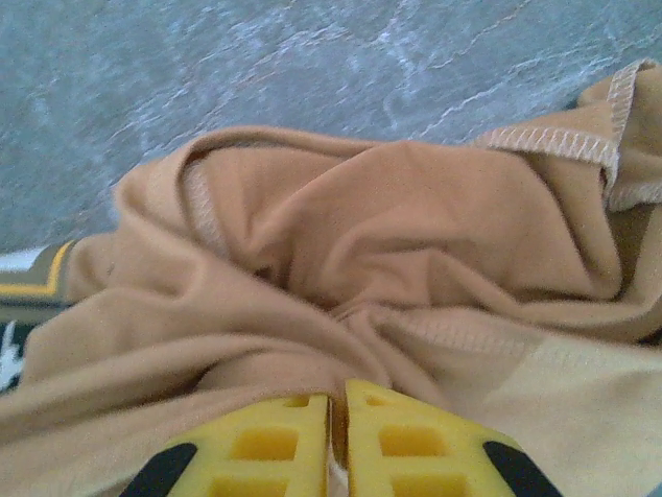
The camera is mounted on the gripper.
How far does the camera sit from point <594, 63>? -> about 0.133 m
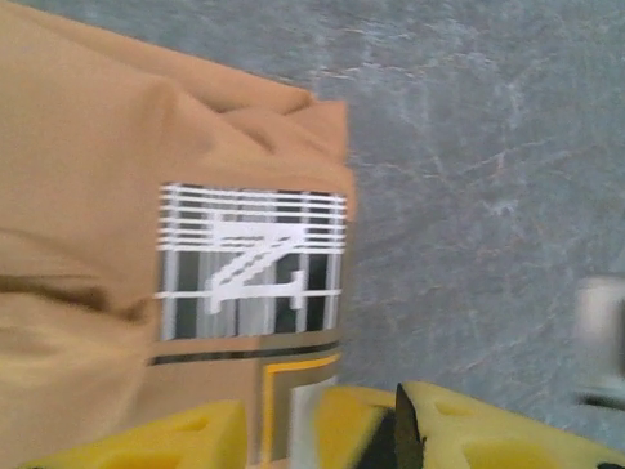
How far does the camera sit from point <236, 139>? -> about 0.183 m
